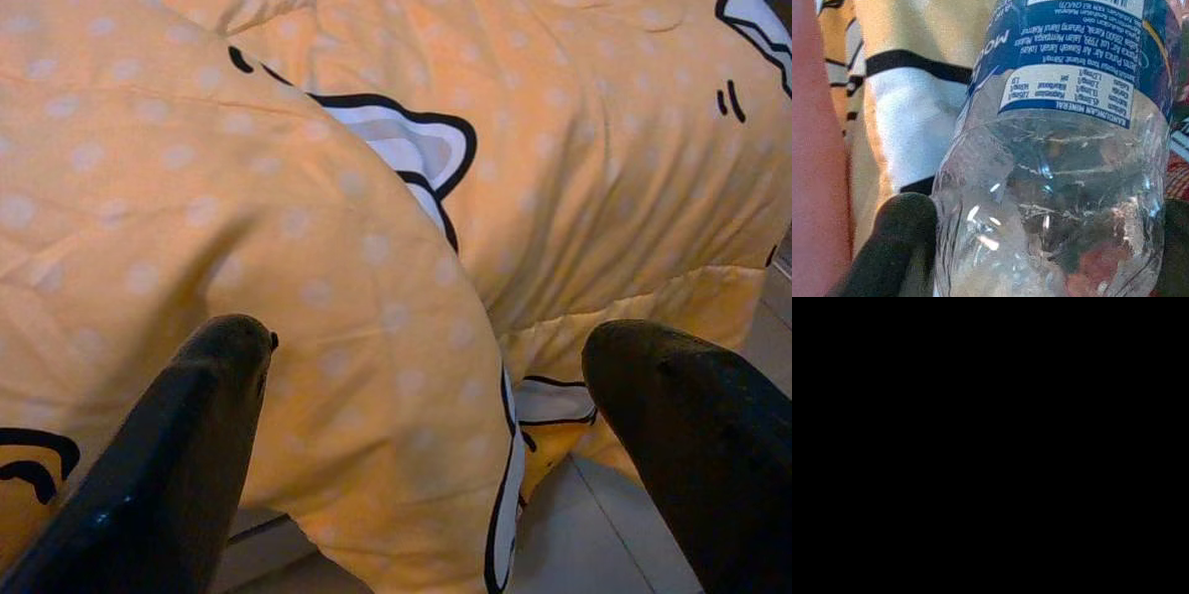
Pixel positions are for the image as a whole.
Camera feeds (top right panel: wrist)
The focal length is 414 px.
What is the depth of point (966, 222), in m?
0.09
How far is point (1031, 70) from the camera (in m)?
0.10
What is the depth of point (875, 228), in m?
0.08
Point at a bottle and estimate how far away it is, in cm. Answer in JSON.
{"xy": [1054, 188], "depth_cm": 8.7}
